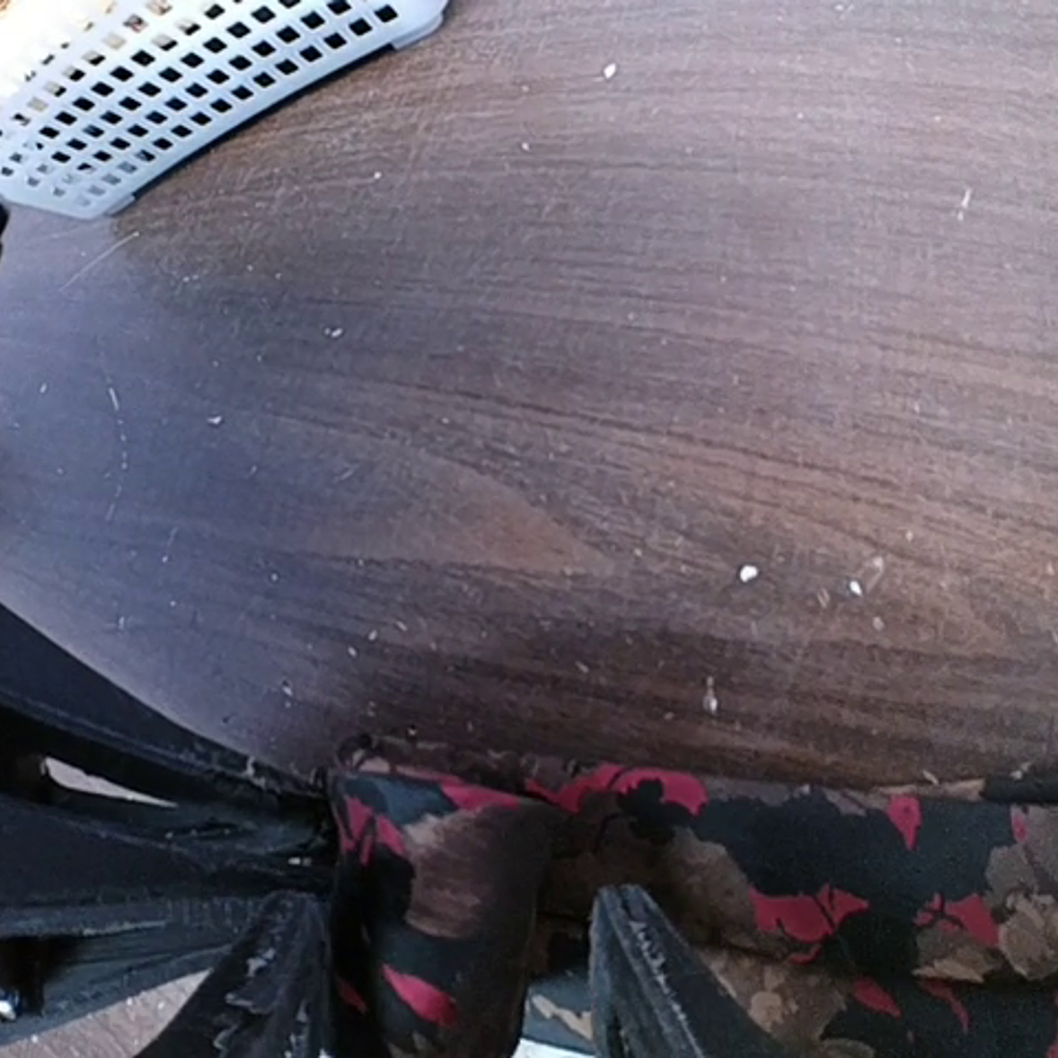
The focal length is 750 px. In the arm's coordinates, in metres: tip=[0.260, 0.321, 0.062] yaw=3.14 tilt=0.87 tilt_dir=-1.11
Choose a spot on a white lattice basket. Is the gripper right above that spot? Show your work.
White lattice basket: at (67, 100)
Going straight down, the gripper lands at: (454, 926)
Offset right in the picture ≈ -0.135 m
Offset up in the picture ≈ 0.238 m
Picture right, in the arm's axes = (cos(yaw), sin(yaw)) = (cos(3.14), sin(3.14)) = (-1.000, 0.002)
Picture up, in the arm's axes = (-sin(yaw), cos(yaw)) = (-0.002, -1.000)
Move = offset right × picture right + offset up × picture up = -0.135 × (-1.000, 0.002) + 0.238 × (-0.002, -1.000) = (0.135, -0.238) m
New position = tip + move = (0.260, 0.321) + (0.135, -0.238) = (0.395, 0.083) m
Distance to move = √(0.135² + (-0.238)²) = 0.274 m
Lined up (within 0.02 m)? 0.274 ≥ 0.02, so no
